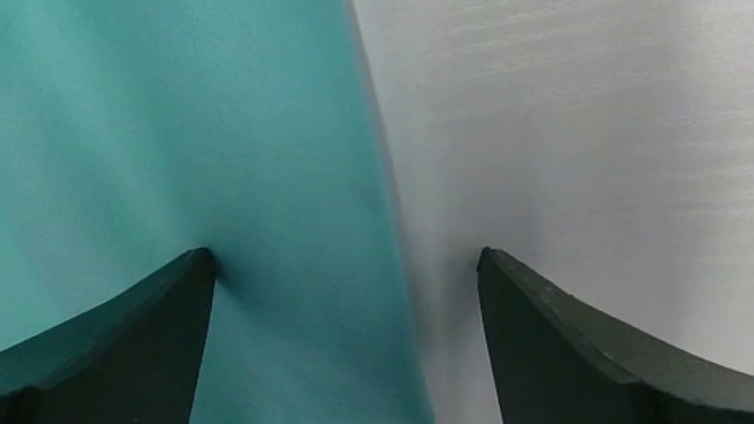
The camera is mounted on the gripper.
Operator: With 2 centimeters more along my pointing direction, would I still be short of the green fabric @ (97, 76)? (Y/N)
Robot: Y
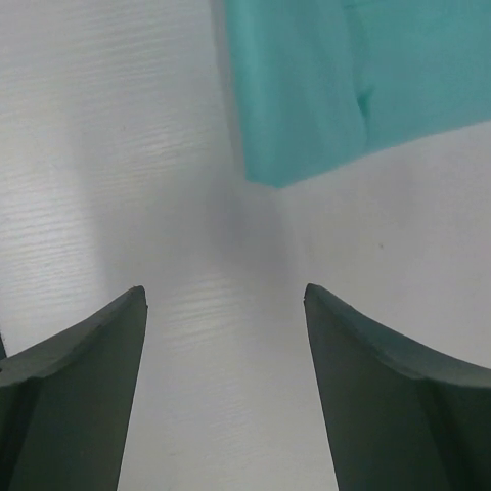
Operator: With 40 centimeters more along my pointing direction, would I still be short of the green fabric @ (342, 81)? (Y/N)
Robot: N
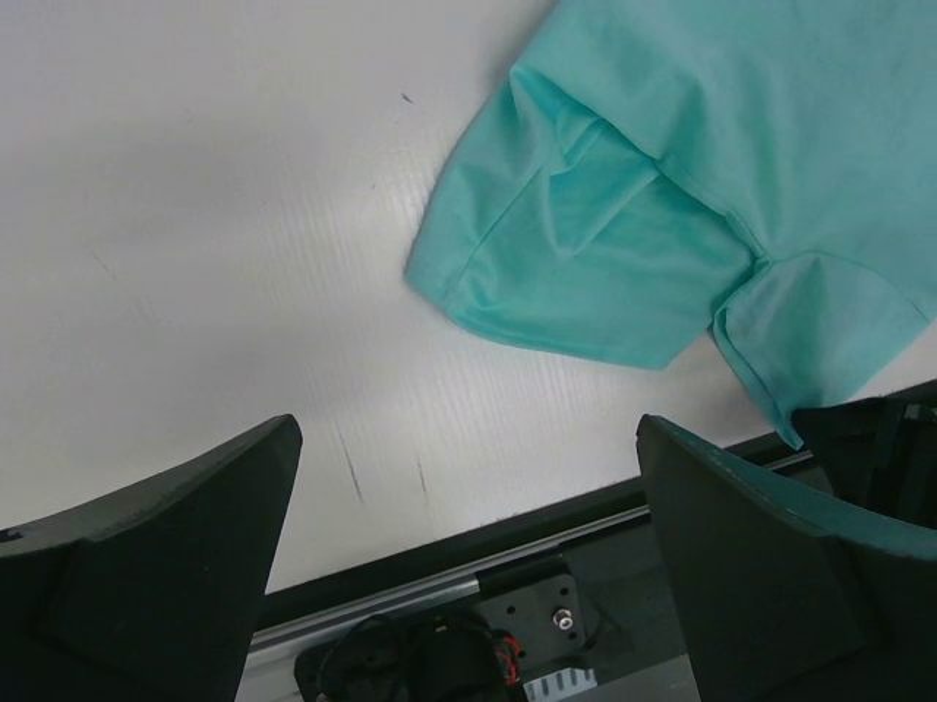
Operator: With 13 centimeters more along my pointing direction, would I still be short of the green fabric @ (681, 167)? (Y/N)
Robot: Y
